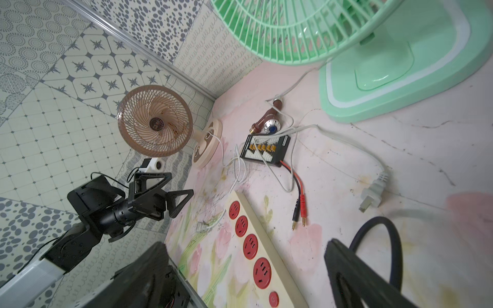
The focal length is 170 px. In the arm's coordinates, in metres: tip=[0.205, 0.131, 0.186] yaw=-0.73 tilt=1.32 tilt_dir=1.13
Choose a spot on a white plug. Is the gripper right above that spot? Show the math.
White plug: pixel (372, 193)
Going straight down, the gripper lands at: (371, 282)
Offset right in the picture ~ 0.042 m
Offset up in the picture ~ 0.071 m
Picture right, in the arm's axes = (cos(yaw), sin(yaw)) = (cos(-0.73), sin(-0.73)) = (0.745, -0.667)
Picture up, in the arm's axes = (-sin(yaw), cos(yaw)) = (0.667, 0.745)
Move = offset right * picture right + offset up * picture up = 0.042 * (0.745, -0.667) + 0.071 * (0.667, 0.745) = (0.079, 0.025) m
Goal = tip + move = (0.205, 0.131) + (0.079, 0.025) = (0.284, 0.156) m
Distance to move = sqrt(0.079**2 + 0.025**2) = 0.083 m
Lined up (within 0.02 m)? 0.083 >= 0.02, so no
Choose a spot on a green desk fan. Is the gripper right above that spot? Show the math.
Green desk fan: pixel (403, 49)
Going straight down, the gripper lands at: (371, 282)
Offset right in the picture ~ 0.153 m
Offset up in the picture ~ 0.225 m
Picture right, in the arm's axes = (cos(yaw), sin(yaw)) = (cos(-0.73), sin(-0.73)) = (0.745, -0.667)
Picture up, in the arm's axes = (-sin(yaw), cos(yaw)) = (0.667, 0.745)
Move = offset right * picture right + offset up * picture up = 0.153 * (0.745, -0.667) + 0.225 * (0.667, 0.745) = (0.264, 0.066) m
Goal = tip + move = (0.205, 0.131) + (0.264, 0.066) = (0.469, 0.197) m
Distance to move = sqrt(0.264**2 + 0.066**2) = 0.272 m
Lined up (within 0.02 m)? 0.272 >= 0.02, so no
